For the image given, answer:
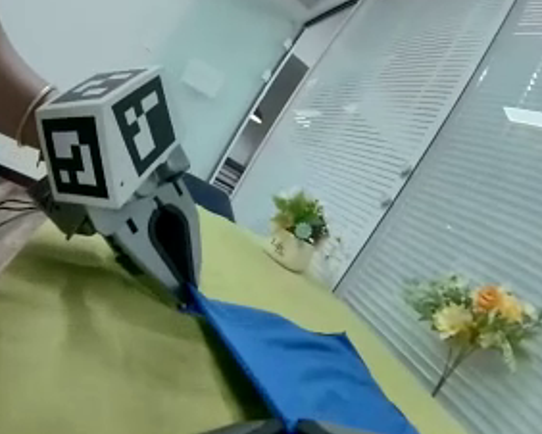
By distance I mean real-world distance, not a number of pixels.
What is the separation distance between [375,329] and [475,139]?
507 millimetres

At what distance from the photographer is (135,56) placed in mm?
2097

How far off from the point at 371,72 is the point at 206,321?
46.68 inches

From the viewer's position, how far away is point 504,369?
0.348m

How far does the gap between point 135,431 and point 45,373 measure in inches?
2.49

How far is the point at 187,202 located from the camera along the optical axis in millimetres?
282

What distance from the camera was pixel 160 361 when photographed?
193 millimetres

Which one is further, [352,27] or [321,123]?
[352,27]

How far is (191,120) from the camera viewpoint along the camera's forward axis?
2342 mm

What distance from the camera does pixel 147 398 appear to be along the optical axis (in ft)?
0.507

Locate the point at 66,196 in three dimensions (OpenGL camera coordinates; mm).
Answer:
(-143, 19, -185)

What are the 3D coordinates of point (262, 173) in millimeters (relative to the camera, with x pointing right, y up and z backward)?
(-44, 222, -1504)

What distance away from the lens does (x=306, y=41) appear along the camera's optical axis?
91.08 inches

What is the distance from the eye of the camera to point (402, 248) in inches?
24.92

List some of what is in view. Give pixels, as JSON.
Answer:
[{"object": "towel", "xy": [293, 361]}]

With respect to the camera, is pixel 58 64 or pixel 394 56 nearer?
pixel 394 56

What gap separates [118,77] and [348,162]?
851mm

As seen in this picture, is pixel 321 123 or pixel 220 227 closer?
pixel 220 227
